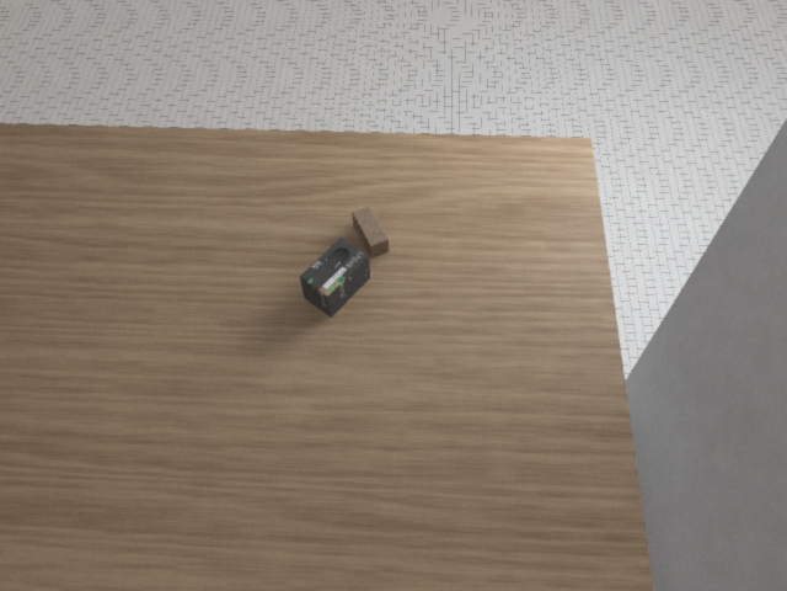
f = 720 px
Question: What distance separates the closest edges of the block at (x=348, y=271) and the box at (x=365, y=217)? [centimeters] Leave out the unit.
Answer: 1.9

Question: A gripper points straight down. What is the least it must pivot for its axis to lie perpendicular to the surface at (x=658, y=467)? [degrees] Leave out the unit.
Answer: 90

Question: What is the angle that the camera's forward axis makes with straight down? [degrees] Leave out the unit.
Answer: 32

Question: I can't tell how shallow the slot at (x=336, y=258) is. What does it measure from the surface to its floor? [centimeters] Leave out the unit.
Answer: 0.5

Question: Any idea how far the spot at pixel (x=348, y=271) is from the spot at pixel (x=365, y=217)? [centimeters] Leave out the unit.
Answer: 8.6

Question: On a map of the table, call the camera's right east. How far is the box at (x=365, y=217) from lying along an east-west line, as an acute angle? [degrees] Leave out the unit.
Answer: 65

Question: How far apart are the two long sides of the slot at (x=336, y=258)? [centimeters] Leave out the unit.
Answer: 1.7

